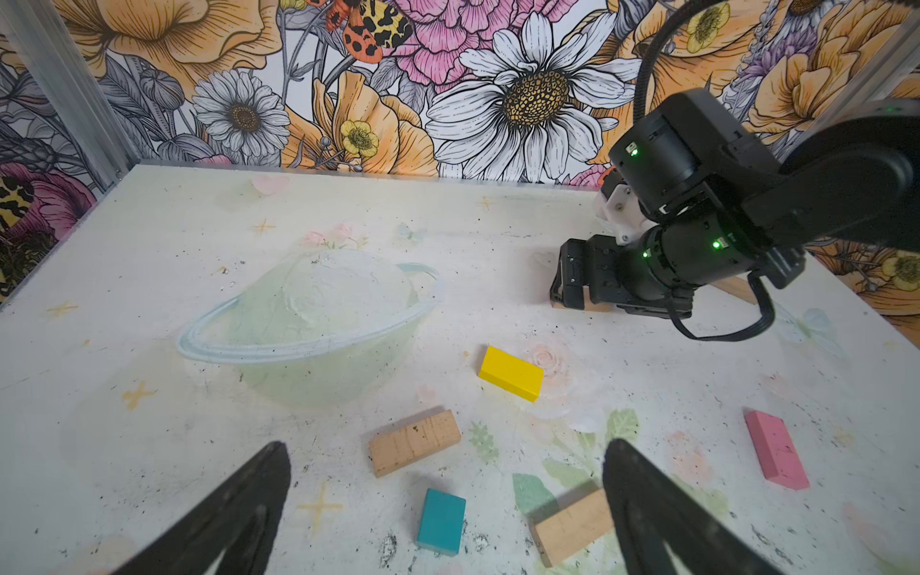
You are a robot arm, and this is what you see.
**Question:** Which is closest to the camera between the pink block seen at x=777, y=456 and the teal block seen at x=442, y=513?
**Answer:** The teal block is closer.

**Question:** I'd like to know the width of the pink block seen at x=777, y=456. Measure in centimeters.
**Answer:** 3.6 cm wide.

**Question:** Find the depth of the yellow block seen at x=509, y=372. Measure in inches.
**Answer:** 12.8 in.

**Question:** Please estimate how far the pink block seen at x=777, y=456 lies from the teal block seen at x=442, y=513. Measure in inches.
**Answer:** 12.9 in or so.

